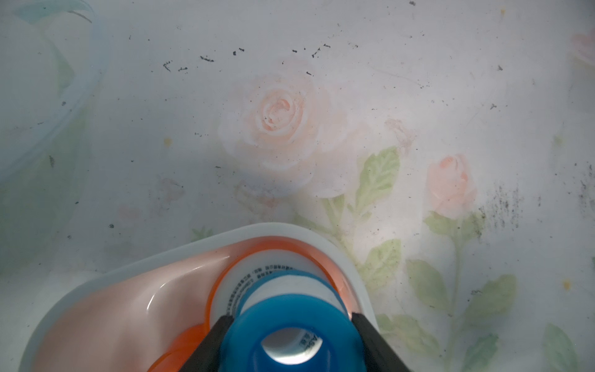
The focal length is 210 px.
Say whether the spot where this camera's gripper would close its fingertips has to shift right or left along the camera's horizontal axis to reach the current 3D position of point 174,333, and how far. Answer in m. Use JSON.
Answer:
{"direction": "left", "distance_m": 0.085}

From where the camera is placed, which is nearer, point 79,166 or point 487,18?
point 79,166

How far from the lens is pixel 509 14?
180 millimetres

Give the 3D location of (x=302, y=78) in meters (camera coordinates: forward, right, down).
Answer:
(0.166, 0.010, -0.090)

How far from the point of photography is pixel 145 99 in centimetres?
15.7

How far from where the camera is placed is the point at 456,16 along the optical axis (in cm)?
17.7

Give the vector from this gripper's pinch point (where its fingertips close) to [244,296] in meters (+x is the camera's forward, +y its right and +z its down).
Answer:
(0.003, -0.022, -0.008)

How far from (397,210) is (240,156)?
0.132 meters

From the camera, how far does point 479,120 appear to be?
176 millimetres

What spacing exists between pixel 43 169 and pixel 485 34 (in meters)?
0.363

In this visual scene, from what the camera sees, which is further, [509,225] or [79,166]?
[509,225]

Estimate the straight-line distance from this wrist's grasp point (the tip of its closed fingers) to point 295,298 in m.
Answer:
0.024

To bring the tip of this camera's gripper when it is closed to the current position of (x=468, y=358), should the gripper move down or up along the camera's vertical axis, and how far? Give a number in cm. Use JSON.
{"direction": "down", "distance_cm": 7.1}

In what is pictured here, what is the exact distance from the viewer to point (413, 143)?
171mm

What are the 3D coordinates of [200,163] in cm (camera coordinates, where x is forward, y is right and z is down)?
(15.9, -6.9, -2.5)

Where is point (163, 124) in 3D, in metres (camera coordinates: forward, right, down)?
(0.158, -0.096, -0.053)

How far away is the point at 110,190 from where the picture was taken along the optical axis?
6.06 inches

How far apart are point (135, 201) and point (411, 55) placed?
24.4cm

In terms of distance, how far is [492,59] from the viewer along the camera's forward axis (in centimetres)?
17.8

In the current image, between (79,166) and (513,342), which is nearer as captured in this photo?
(79,166)

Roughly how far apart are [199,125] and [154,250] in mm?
94

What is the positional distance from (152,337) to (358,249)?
0.546 ft

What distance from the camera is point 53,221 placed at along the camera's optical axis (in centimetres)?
15.1

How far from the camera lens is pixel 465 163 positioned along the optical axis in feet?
0.571

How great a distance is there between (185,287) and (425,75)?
0.248 metres
